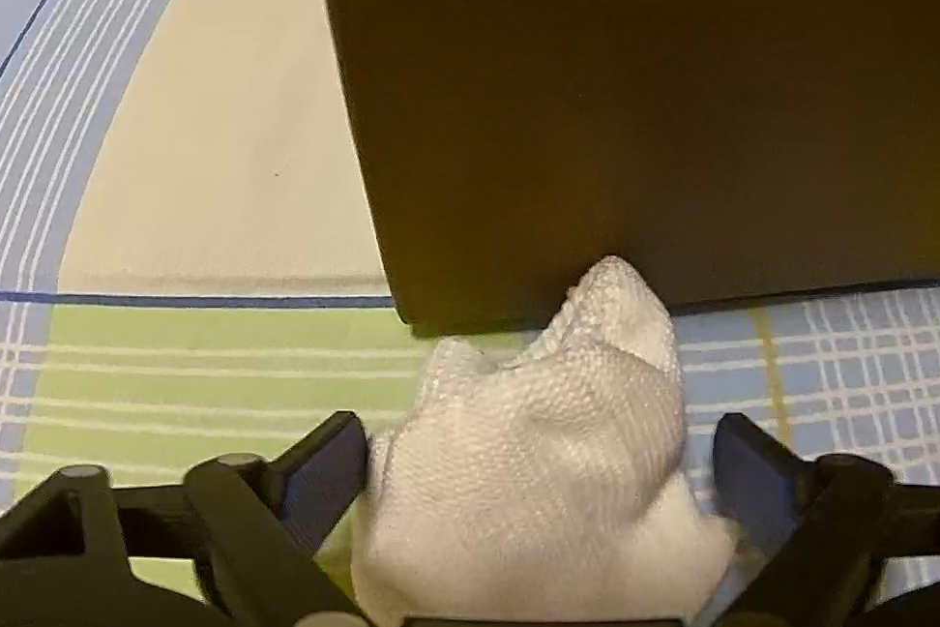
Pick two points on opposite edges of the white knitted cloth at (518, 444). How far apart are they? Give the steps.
True size ~ 6.2 cm
Edges: (372, 453), (684, 435)
Apparent size = sqrt((684 - 372)**2 + (453 - 435)**2) = 313 px
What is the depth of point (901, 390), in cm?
19.3
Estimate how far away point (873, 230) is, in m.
0.17
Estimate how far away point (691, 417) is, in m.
0.19
